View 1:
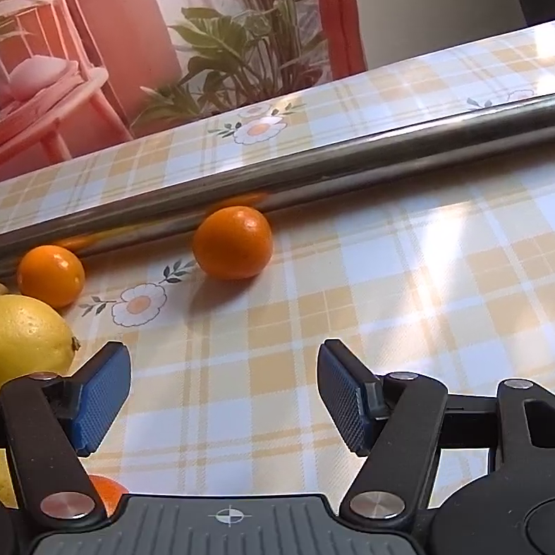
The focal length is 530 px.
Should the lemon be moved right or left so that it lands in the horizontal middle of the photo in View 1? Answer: right
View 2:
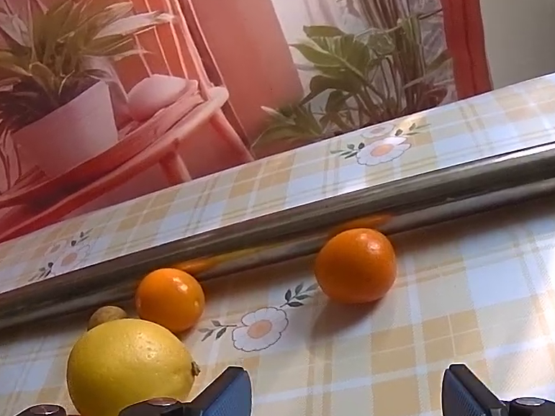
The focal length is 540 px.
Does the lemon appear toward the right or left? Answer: left
